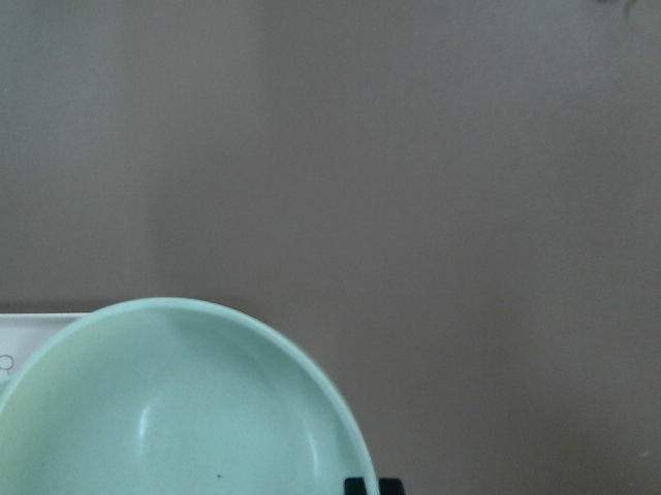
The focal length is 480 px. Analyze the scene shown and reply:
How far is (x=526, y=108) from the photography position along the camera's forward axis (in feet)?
0.91

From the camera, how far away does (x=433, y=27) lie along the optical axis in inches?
11.64

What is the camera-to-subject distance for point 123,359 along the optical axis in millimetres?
197

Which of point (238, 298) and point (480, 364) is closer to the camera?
point (480, 364)

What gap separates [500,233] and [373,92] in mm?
119

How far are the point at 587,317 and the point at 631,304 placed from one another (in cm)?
2.3

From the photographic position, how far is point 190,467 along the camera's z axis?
194 millimetres

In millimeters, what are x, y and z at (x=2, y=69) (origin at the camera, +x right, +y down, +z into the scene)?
(-278, -149, 401)

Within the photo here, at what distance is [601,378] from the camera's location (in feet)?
0.86

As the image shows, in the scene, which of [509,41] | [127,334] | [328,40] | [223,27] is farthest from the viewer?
[223,27]

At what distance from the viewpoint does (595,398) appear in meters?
0.26

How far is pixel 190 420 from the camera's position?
19.7 centimetres

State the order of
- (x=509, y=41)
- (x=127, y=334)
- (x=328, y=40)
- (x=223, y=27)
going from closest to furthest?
(x=127, y=334), (x=509, y=41), (x=328, y=40), (x=223, y=27)

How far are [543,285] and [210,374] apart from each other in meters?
0.19

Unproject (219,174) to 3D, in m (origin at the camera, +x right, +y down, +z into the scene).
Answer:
(-0.079, -0.050, 0.337)

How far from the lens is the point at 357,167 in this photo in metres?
0.31

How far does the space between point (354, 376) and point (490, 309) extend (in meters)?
0.09

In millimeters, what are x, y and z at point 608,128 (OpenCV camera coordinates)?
(154, -65, 265)

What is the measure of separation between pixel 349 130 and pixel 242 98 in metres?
0.08

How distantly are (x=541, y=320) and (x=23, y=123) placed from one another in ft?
1.37

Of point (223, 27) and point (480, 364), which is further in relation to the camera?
point (223, 27)

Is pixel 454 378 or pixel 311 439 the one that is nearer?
pixel 311 439

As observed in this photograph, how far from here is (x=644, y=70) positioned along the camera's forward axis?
0.26 meters
